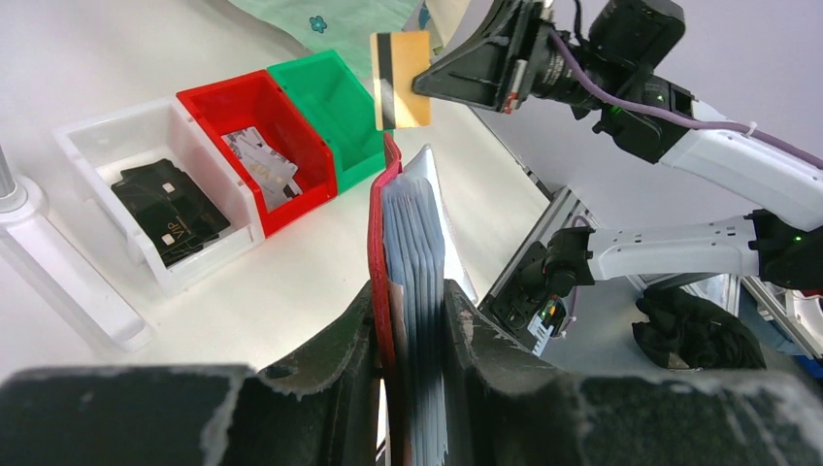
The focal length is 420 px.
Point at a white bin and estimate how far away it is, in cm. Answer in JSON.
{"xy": [124, 140], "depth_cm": 44.4}
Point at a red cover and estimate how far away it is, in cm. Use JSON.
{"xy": [389, 356], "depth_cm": 11.4}
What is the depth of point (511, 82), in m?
0.383
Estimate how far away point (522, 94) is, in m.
0.387
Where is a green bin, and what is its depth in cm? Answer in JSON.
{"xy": [324, 89], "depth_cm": 63.8}
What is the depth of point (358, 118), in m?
0.632
